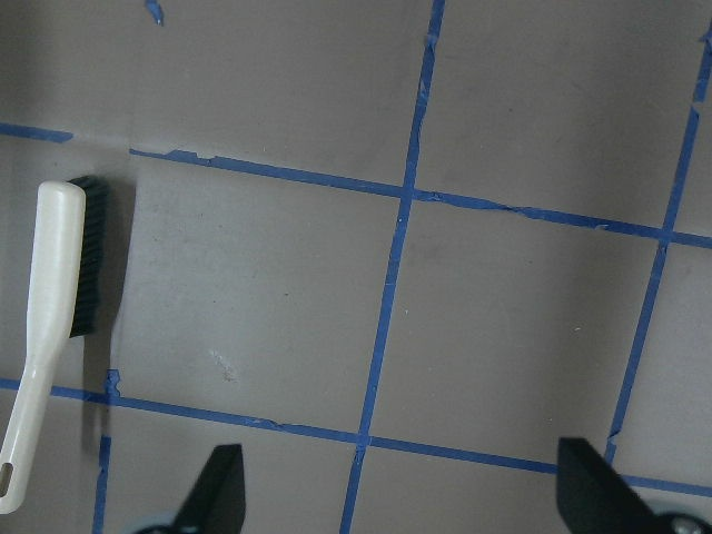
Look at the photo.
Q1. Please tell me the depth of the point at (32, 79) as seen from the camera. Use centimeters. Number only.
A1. 45.3

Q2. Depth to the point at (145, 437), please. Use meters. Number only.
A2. 0.502

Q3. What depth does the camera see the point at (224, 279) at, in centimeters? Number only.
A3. 47.8

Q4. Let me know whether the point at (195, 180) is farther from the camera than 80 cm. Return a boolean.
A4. false

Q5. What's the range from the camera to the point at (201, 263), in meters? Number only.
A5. 0.476

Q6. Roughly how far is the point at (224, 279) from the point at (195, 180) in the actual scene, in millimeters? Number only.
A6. 93

